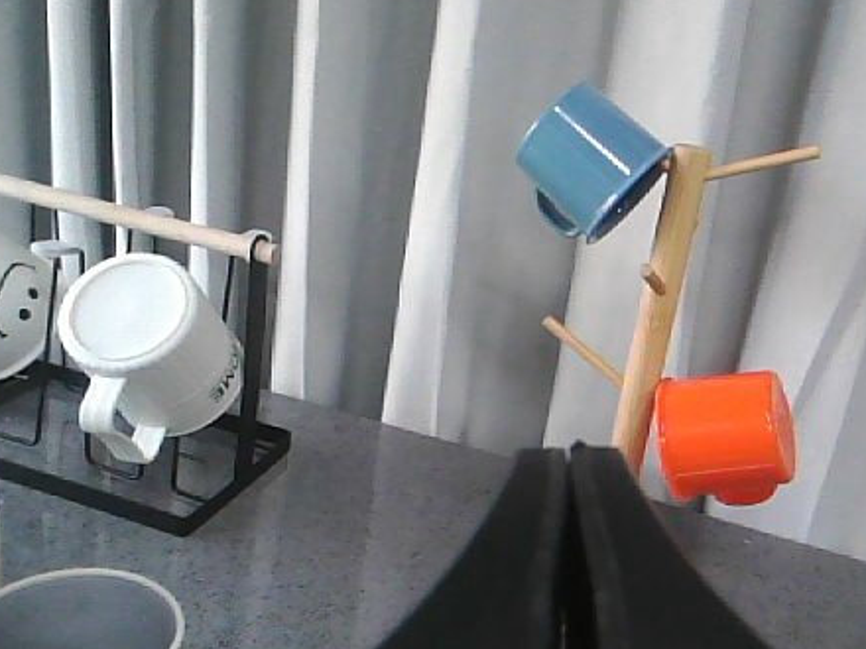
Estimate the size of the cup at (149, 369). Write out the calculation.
True size ≈ 11.4 cm
Endpoints: (86, 274), (191, 432)
Apparent size = √((191 − 86)² + (432 − 274)²) = 190 px
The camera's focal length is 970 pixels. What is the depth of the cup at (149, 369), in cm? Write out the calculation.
Distance = focal length × true size / apparent size = 970 × 11.4 / 190 = 58.2 cm
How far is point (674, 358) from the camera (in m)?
0.704
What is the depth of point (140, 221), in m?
0.629
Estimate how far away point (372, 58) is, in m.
0.730
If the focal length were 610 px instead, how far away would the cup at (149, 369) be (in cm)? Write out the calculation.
Distance = focal length × true size / apparent size = 610 × 11.4 / 190 = 36.6 cm
